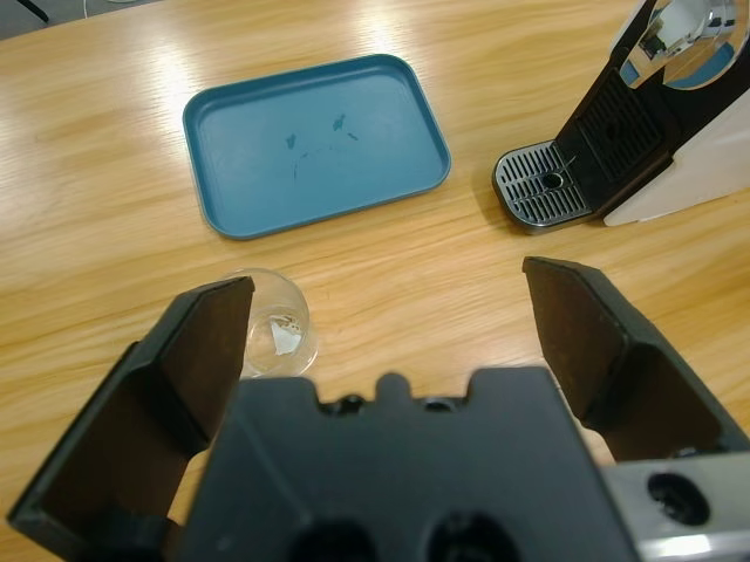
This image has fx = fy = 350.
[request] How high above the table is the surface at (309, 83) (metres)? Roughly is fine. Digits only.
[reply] 0.00
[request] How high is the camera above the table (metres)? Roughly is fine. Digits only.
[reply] 0.30
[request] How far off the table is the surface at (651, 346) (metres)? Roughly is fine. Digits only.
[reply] 0.23
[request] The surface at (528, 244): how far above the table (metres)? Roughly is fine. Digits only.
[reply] 0.00
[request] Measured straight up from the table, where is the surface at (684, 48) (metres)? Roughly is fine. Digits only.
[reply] 0.17
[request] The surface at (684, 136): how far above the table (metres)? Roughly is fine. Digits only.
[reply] 0.12
